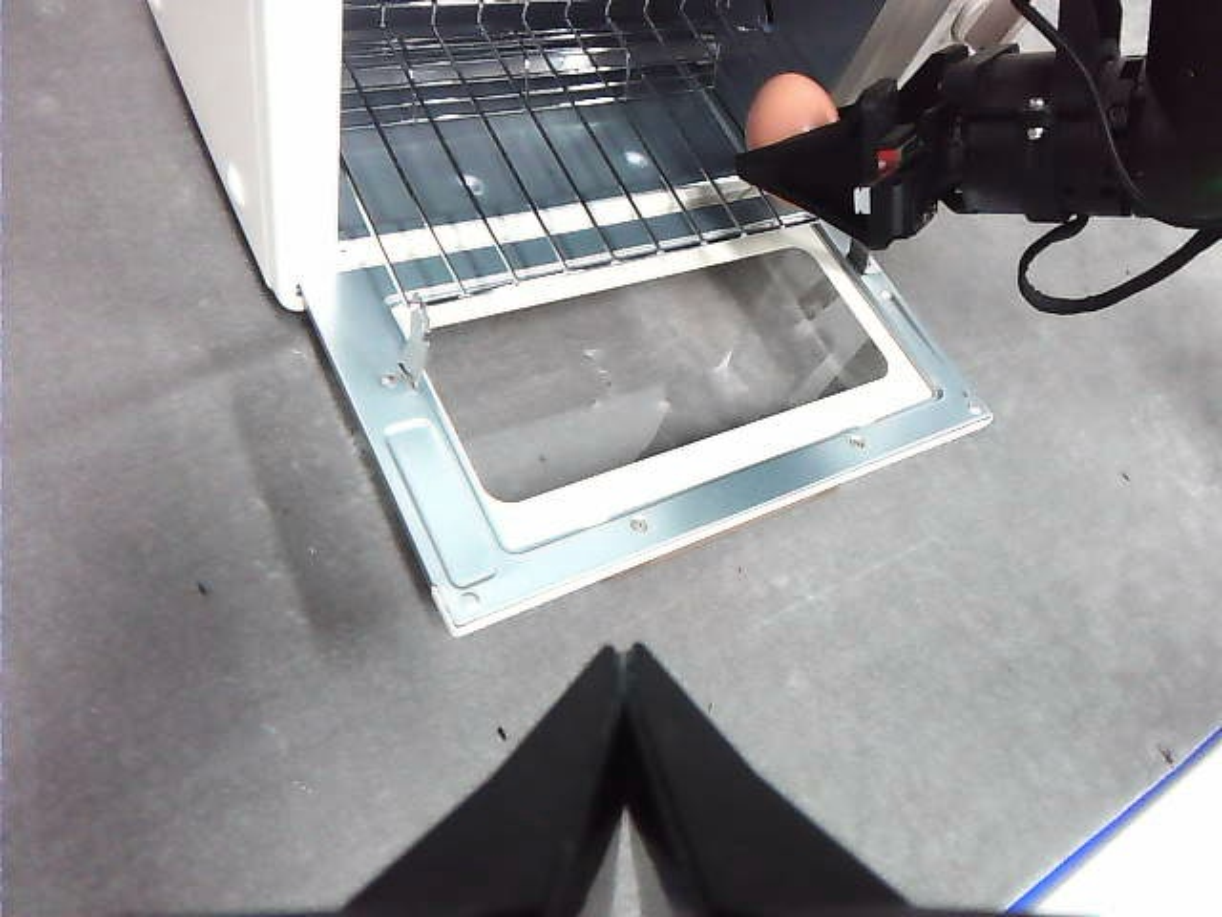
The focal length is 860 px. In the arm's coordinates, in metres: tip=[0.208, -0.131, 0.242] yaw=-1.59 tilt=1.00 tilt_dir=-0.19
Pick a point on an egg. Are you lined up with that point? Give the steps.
Egg: pixel (791, 106)
Spot straight below the gripper: (464, 915)
Error right in the picture ≈ 0.105 m
Error up in the picture ≈ 0.326 m
Picture right, in the arm's axes = (cos(yaw), sin(yaw)) = (cos(-1.59), sin(-1.59)) = (-0.019, -1.000)
Picture up, in the arm's axes = (-sin(yaw), cos(yaw)) = (1.000, -0.019)
Move = error right × picture right + error up × picture up = 0.105 × (-0.019, -1.000) + 0.326 × (1.000, -0.019) = (0.324, -0.111) m
Target = tip + move = (0.208, -0.131) + (0.324, -0.111) = (0.532, -0.242) m
Length of the move = √(0.324² + (-0.111)²) = 0.342 m
Lined up (within 0.02 m)? 0.342 ≥ 0.02, so no
